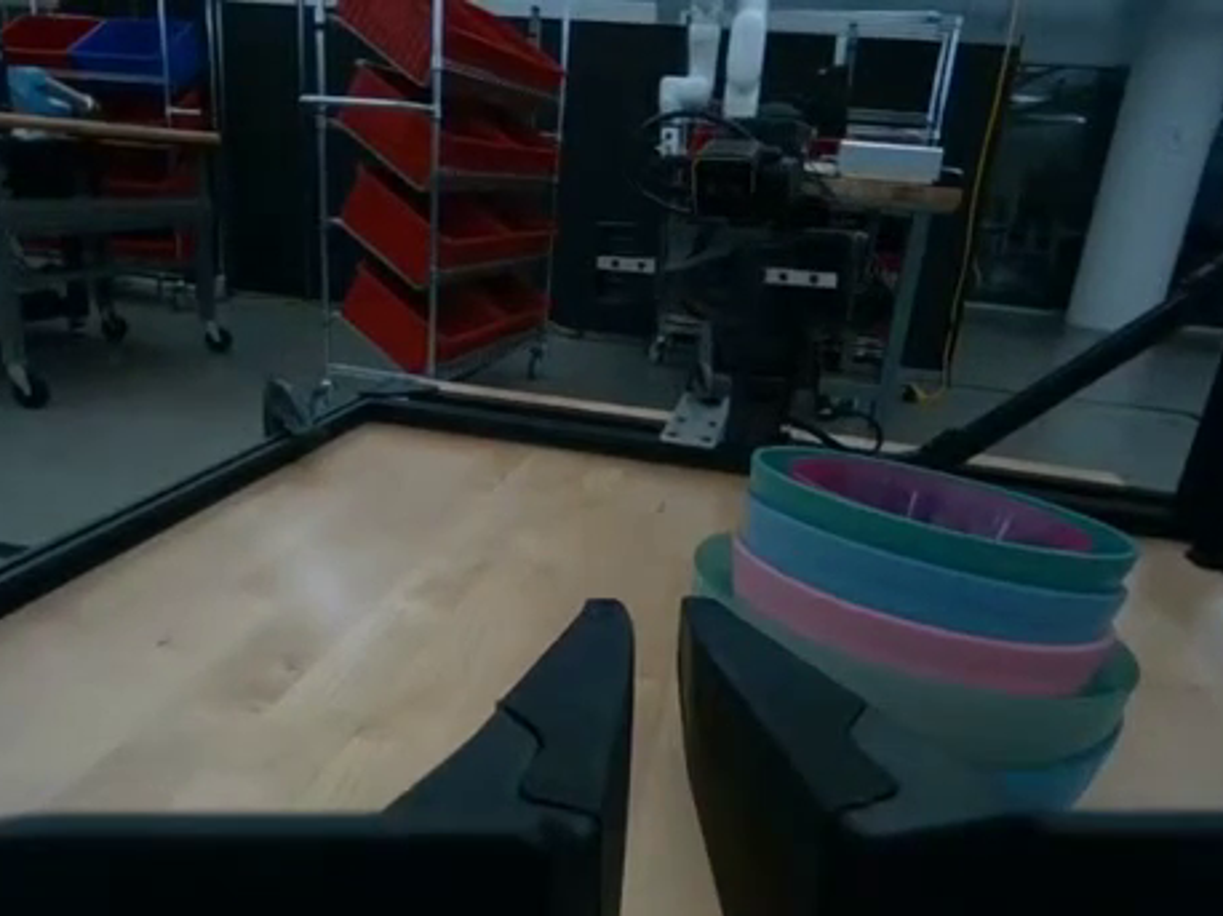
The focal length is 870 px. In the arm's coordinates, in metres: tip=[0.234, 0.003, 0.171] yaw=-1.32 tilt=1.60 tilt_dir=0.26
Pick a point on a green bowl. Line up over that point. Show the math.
Green bowl: at (997, 730)
Going straight down, the gripper lands: below the image
Error right in the image ≈ 0.138 m
Error up in the image ≈ 0.151 m
Image right, in the arm's axes = (cos(yaw), sin(yaw)) = (cos(-1.32), sin(-1.32)) = (0.248, -0.969)
Image up, in the arm's axes = (-sin(yaw), cos(yaw)) = (0.969, 0.248)
Move = error right · image right + error up · image up = 0.138 · (0.248, -0.969) + 0.151 · (0.969, 0.248) = (0.181, -0.096) m
Goal = tip + move = (0.234, 0.003) + (0.181, -0.096) = (0.415, -0.093) m
Length of the move = √(0.181² + (-0.096)²) = 0.205 m
Lined up already (within 0.02 m)? 0.205 ≥ 0.02, so no
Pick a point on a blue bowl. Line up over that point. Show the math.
Blue bowl: at (933, 596)
Going straight down, the gripper lands: below the image
Error right in the image ≈ 0.111 m
Error up in the image ≈ 0.165 m
Image right, in the arm's axes = (cos(yaw), sin(yaw)) = (cos(-1.32), sin(-1.32)) = (0.248, -0.969)
Image up, in the arm's axes = (-sin(yaw), cos(yaw)) = (0.969, 0.248)
Move = error right · image right + error up · image up = 0.111 · (0.248, -0.969) + 0.165 · (0.969, 0.248) = (0.187, -0.067) m
Goal = tip + move = (0.234, 0.003) + (0.187, -0.067) = (0.421, -0.064) m
Length of the move = √(0.187² + (-0.067)²) = 0.199 m
Lined up already (within 0.02 m)? 0.199 ≥ 0.02, so no
